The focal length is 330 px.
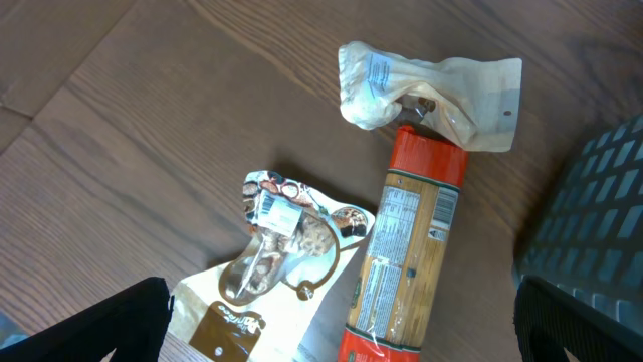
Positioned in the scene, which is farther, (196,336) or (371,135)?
(371,135)

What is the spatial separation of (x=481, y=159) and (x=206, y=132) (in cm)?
34.9

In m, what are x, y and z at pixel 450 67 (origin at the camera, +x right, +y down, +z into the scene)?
(0.158, -0.142, 0.404)

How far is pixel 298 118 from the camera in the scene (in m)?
0.419

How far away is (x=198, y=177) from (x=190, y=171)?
1.3cm

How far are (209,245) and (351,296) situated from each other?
0.598ft

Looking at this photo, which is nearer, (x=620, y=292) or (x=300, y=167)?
(x=620, y=292)

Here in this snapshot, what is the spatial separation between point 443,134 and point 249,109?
24.2 cm

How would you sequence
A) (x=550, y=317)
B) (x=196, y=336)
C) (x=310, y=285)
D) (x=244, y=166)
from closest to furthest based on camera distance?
(x=550, y=317)
(x=196, y=336)
(x=310, y=285)
(x=244, y=166)

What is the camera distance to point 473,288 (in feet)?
1.244

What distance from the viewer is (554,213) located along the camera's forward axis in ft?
1.115

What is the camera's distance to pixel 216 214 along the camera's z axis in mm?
405

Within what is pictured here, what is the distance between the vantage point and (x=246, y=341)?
14.56 inches

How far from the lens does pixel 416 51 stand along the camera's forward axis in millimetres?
425

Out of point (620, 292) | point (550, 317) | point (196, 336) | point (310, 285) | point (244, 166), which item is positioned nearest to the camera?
point (550, 317)

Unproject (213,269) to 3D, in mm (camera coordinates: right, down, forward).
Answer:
(-120, 96, 353)

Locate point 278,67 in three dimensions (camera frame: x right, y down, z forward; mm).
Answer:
(-59, -150, 430)

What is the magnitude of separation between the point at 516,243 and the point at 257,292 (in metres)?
0.308

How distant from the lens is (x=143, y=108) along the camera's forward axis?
16.94 inches

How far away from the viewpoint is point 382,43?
1.407 feet

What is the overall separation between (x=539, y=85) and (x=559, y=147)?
8.2cm

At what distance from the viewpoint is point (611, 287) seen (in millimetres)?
207

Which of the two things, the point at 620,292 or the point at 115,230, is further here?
the point at 115,230
